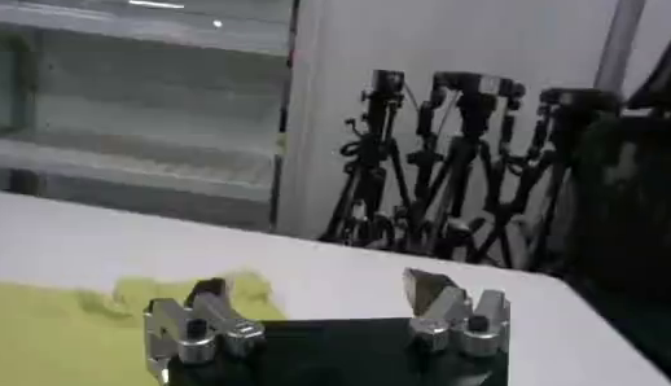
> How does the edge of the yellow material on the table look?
Uneven and rumpled
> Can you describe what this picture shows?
A gripper with two metal fingers faces a white table with a yellow cloth-like item on it, with black tripods and a glass-fronted cabinet or shelving in the background.
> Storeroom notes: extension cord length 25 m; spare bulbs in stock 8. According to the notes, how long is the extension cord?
25 m
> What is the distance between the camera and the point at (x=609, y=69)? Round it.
around 61 in
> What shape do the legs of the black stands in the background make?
They spread outward toward the floor in a tripod shape.
